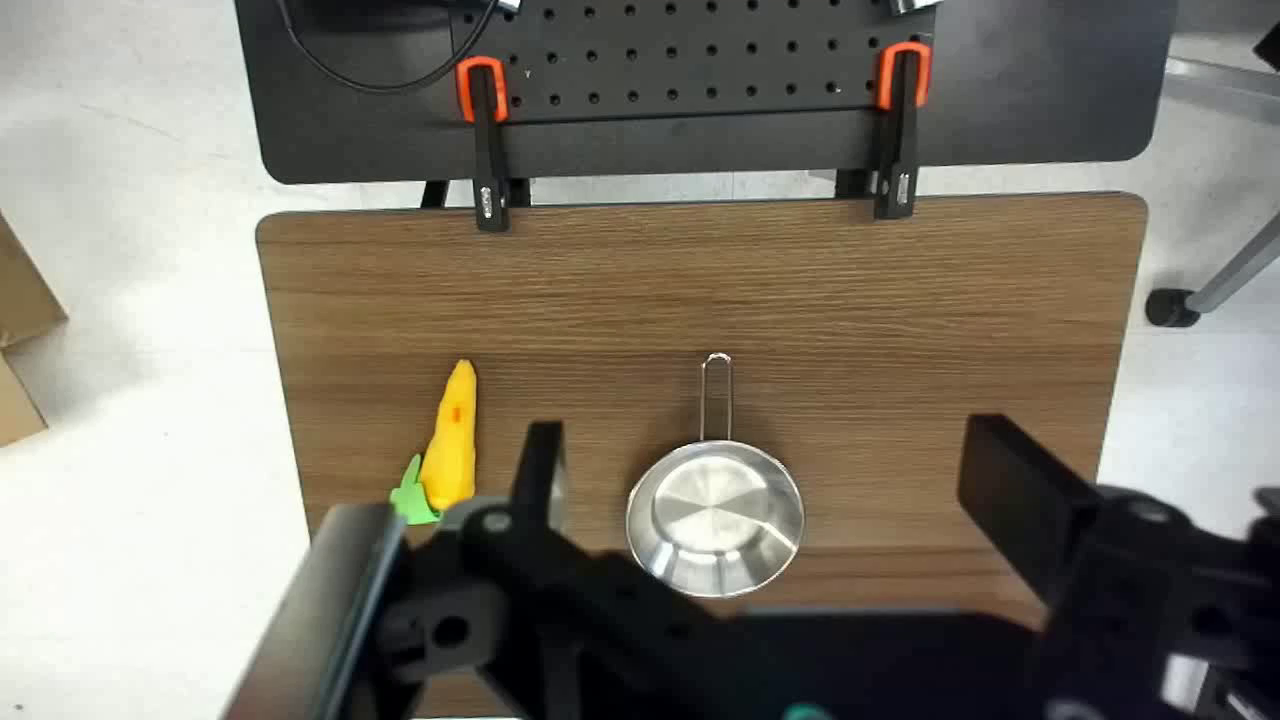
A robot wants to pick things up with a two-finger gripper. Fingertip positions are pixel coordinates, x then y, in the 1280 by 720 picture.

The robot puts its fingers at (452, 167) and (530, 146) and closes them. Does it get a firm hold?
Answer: Yes

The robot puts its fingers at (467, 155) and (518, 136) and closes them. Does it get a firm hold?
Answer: Yes

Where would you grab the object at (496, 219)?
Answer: [[466, 146], [519, 131]]

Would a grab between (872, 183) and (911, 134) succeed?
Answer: No

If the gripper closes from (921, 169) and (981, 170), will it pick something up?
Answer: No

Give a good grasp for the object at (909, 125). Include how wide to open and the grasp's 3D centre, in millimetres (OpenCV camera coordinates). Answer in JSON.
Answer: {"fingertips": [[864, 132], [925, 132]], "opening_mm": 39, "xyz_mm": [161, -147, 468]}

